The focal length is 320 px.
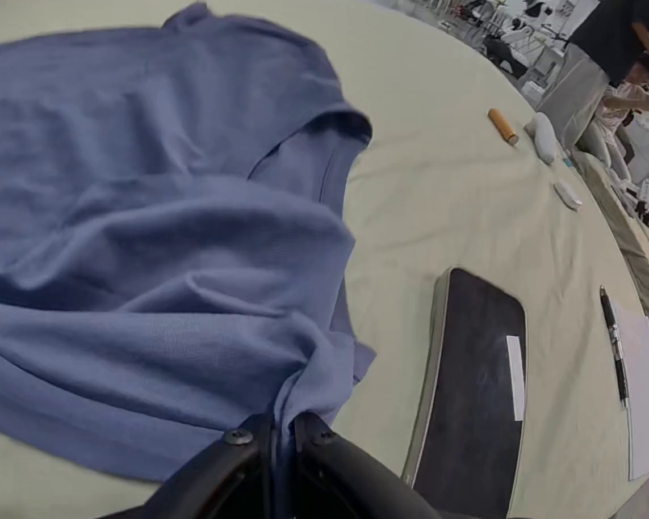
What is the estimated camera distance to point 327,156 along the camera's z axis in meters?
0.243

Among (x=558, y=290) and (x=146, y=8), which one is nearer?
(x=558, y=290)

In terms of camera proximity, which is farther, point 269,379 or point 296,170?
point 296,170

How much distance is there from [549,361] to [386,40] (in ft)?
1.888

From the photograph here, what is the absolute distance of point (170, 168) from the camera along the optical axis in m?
0.187

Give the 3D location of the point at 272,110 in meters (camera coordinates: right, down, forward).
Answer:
(-0.042, -0.127, 0.255)

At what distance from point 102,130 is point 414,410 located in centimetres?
29.9

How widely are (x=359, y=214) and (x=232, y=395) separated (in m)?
0.160

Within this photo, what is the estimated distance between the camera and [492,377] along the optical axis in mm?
183

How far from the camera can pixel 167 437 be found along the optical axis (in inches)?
3.54

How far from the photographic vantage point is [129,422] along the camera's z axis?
88 millimetres

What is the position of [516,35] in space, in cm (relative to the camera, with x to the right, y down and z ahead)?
(270.5, -306.7, 324.7)

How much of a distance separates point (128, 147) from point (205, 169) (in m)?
0.065

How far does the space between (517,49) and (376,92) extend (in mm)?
4976

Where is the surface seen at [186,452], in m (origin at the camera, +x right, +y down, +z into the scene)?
(-0.046, 0.066, 0.089)

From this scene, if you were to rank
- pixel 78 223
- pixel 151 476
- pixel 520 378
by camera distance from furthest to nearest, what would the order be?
pixel 520 378, pixel 78 223, pixel 151 476

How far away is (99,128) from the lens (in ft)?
0.674

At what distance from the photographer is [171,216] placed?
0.502 ft

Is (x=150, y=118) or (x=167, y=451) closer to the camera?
(x=167, y=451)

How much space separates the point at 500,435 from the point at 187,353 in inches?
7.34

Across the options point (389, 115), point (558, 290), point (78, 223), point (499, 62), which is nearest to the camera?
point (78, 223)

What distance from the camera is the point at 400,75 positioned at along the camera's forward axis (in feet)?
1.360

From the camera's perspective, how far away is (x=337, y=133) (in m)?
0.256
